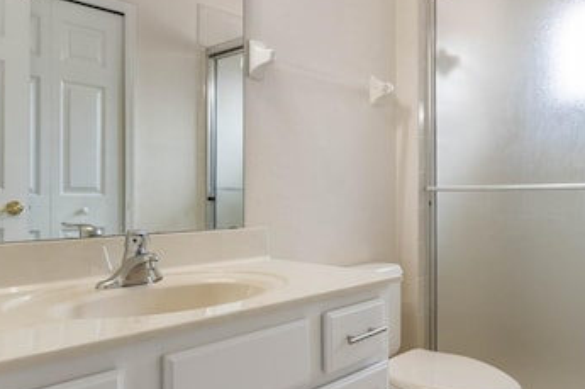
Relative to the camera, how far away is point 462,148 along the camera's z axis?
1.99 m

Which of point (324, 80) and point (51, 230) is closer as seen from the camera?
point (51, 230)

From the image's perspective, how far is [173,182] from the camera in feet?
4.72

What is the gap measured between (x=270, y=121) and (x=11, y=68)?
2.30ft

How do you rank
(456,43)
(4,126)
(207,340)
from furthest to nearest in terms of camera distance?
(456,43)
(4,126)
(207,340)

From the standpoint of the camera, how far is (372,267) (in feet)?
6.12

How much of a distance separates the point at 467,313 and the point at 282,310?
4.06 feet

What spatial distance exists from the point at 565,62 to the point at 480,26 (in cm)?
40

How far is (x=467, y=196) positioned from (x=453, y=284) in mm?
370

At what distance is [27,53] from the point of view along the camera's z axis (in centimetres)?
121

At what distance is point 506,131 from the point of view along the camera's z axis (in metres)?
1.85

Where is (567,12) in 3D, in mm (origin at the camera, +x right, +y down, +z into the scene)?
(978, -648, 1675)

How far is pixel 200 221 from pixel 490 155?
114 centimetres

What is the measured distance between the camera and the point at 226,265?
1.48m

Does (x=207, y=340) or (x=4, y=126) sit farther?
(x=4, y=126)

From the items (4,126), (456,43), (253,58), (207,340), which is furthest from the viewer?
(456,43)

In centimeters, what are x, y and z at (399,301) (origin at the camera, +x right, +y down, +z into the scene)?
(42, 41, 190)

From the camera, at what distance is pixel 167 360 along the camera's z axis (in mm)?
843

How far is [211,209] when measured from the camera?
1.50 metres

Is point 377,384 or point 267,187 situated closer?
point 377,384

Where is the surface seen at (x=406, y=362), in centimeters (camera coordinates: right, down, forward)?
(39, 57, 165)

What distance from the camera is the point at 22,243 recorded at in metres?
1.19

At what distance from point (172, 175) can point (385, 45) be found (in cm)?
112
